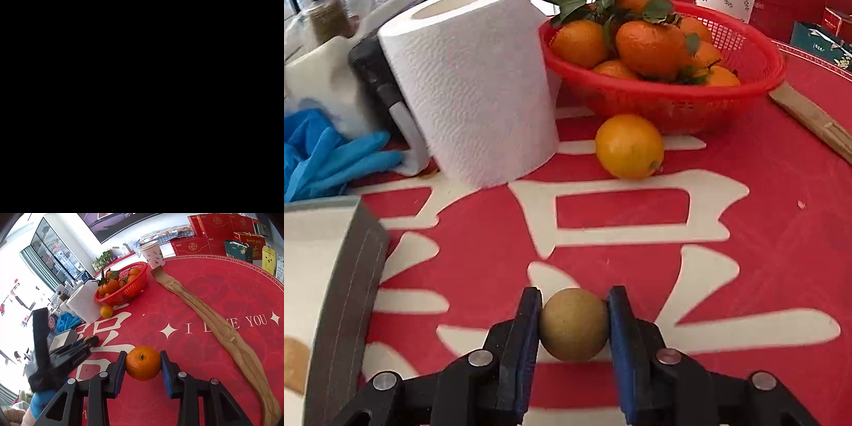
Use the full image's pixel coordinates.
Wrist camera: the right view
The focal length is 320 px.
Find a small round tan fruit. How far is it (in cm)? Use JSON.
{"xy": [574, 326], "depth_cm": 10.2}
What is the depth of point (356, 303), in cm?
12.1
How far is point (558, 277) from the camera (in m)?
0.144
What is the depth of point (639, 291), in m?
0.136
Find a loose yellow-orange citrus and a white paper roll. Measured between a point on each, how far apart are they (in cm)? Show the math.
Loose yellow-orange citrus: at (628, 147), depth ~ 15.5 cm
White paper roll: at (476, 80), depth ~ 13.4 cm
Gap across the image ~ 7.7 cm
Depth gap = 15.5 - 13.4 = 2.1 cm
Straight-line distance = sqrt(gap across the image**2 + depth gap**2) = sqrt(7.7**2 + 2.1**2) = 8.0 cm
